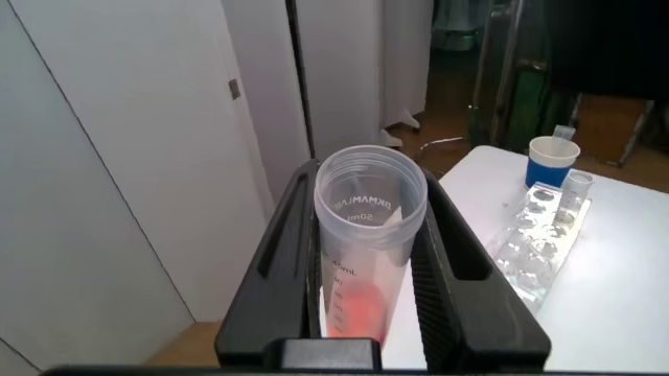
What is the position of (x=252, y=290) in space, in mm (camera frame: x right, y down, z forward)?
(-17, 23, 75)

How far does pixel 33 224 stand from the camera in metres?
0.815

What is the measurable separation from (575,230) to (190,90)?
2.601ft

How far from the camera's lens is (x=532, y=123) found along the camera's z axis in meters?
1.870

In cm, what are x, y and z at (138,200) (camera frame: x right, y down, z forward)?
(-54.2, 3.8, 96.1)

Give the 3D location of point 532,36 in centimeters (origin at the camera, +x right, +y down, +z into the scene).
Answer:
(106.0, -78.2, 173.3)

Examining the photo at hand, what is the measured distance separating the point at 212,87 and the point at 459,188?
0.586 metres

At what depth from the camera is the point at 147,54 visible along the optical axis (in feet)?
2.406

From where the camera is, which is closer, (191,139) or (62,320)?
(191,139)

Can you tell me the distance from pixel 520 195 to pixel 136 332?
121.9cm

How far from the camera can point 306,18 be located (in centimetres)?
137.6

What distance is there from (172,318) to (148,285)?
19.1cm

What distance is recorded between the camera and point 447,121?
2375 mm

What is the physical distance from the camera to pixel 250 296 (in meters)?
0.074

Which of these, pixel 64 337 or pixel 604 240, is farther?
pixel 64 337

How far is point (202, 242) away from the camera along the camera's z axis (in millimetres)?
1062

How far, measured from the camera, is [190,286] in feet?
3.890

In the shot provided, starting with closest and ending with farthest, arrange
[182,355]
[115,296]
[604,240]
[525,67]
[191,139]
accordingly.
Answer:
[604,240], [191,139], [115,296], [182,355], [525,67]

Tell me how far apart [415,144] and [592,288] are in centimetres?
175.4

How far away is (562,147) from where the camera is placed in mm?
606

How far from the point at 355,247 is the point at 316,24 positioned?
1.491 metres

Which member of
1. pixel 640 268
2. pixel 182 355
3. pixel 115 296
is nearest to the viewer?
pixel 640 268

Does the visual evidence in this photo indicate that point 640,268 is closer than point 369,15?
Yes
